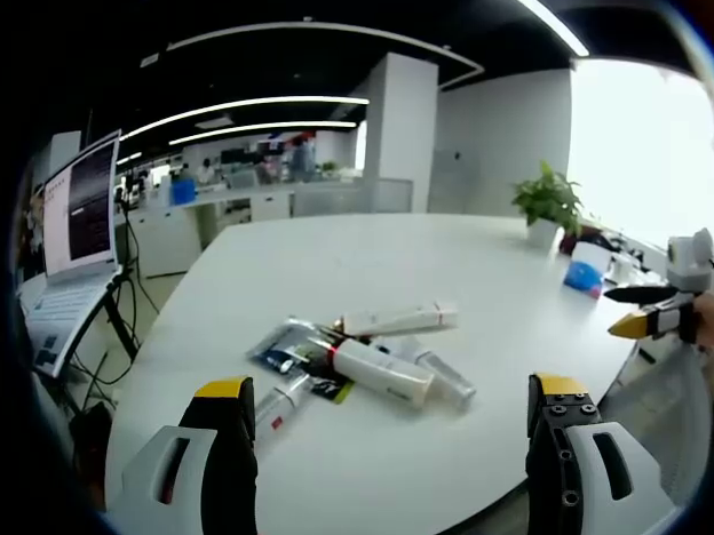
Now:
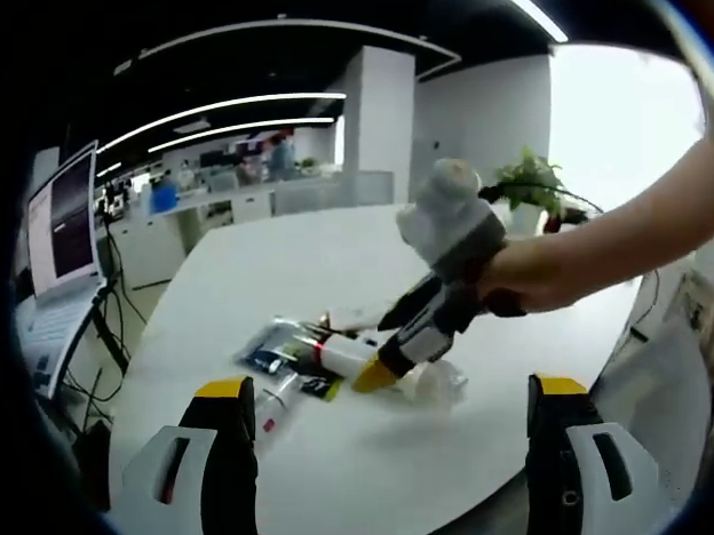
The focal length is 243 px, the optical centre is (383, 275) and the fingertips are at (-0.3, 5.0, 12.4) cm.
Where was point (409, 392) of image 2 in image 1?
[417, 400]
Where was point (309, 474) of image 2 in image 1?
[314, 474]
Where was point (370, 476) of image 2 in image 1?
[374, 478]
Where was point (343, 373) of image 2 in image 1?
[354, 377]
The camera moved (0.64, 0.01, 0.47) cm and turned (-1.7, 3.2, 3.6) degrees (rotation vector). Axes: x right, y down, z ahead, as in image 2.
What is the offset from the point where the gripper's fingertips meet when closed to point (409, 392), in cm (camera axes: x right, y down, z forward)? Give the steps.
Same point in image 1: (417, 400)
Lens distortion: small
Corrected for the turn = (417, 400) rotated by (1.7, -3.2, -3.6) degrees = (410, 388)
Parallax in y = 388 - 392 = -4 px, too small to triangulate
Depth by eye ≈ 24.5 cm
Right of the camera ≈ 2.9 cm
Down from the camera ≈ 12.9 cm
Offset = (right, down, depth) - fingertips = (2.9, 12.9, 24.5) - (-0.3, 5.0, 12.4) = (3.2, 7.9, 12.1) cm
If I closed now, would that point be between the fingertips? no
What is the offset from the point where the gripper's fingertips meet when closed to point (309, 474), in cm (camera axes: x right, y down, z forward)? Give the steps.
Same point in image 1: (314, 474)
Lens distortion: too large to triangulate
Depth by eye ≈ 16.2 cm
Right of the camera ≈ -6.9 cm
Down from the camera ≈ 18.7 cm
Offset = (right, down, depth) - fingertips = (-6.9, 18.7, 16.2) - (-0.3, 5.0, 12.4) = (-6.6, 13.7, 3.8) cm
If I closed now, would that point be between the fingertips? no
